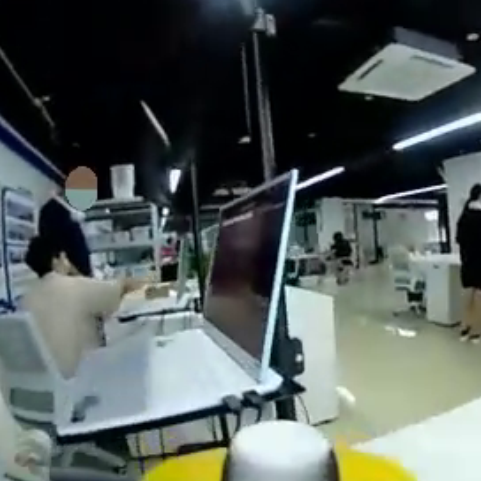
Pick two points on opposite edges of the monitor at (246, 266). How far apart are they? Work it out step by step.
Real span ~ 24.1 cm
Edge pixels: (233, 357), (258, 188)
Apparent span = sqrt((258 - 233)**2 + (357 - 188)**2) = 171 px
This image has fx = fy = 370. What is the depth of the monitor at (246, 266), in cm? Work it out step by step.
Distance = focal length * real span / apparent span = 370 * 24.1 / 171 = 52.1 cm
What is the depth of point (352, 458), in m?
0.104
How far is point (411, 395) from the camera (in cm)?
230.8
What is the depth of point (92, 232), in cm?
436.5
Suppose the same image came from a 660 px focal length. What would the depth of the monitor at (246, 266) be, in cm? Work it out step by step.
Distance = focal length * real span / apparent span = 660 * 24.1 / 171 = 93.0 cm
